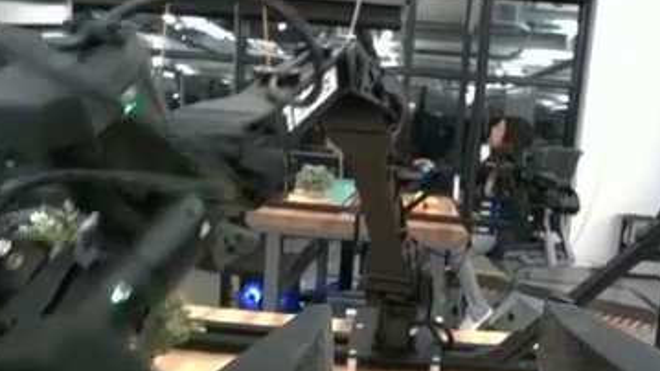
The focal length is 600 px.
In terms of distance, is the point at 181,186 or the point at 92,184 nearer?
the point at 92,184

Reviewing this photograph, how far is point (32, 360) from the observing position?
0.248 metres

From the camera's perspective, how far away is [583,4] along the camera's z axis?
15.429 feet

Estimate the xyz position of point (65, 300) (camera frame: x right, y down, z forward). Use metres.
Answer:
(-0.116, 0.051, 0.269)

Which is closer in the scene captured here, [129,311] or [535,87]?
[129,311]

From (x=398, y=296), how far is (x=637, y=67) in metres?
4.655

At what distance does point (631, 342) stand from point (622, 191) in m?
5.158

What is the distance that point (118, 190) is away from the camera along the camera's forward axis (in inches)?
11.33

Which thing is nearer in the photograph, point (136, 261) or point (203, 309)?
point (136, 261)

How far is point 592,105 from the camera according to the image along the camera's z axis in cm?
470.9

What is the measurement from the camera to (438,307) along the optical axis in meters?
0.852

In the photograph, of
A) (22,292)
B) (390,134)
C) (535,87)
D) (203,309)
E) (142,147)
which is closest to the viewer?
(22,292)

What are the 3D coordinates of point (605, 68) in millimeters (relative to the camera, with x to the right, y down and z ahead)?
(2215, -939, 4673)

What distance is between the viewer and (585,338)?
0.083 m

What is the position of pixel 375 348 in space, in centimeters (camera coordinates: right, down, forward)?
(6.6, 23.2, 83.2)

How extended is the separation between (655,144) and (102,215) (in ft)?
16.841

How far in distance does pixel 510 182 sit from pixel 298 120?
2.336 meters

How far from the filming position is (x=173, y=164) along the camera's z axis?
1.003 feet

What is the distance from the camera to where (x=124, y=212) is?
29.0 centimetres

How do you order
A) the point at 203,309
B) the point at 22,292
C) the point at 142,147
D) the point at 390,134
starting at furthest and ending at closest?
the point at 203,309, the point at 390,134, the point at 142,147, the point at 22,292

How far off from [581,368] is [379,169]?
53.7 centimetres

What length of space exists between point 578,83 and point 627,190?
3.145 ft

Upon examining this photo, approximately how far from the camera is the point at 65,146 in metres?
0.271
